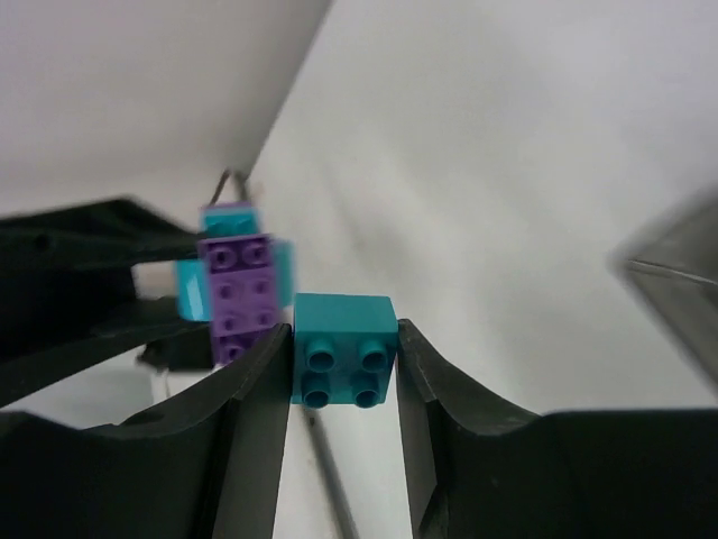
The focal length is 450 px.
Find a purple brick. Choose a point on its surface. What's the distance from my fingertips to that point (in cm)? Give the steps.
Where the fingertips would meet: pixel (345, 330), depth ≈ 14.9 cm
Purple brick: pixel (238, 253), depth ≈ 20.4 cm
Ahead = object depth - fingertip depth = 20.4 - 14.9 = 5.5 cm
Right of the fingertips ≈ -5.1 cm
Down from the fingertips ≈ -2.8 cm
Straight-line distance = √(ahead² + right² + down²) = √(5.5² + (-5.1)² + (-2.8)²) = 8.0 cm
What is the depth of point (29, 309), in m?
0.22
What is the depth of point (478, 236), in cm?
33.5
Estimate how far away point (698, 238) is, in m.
0.22
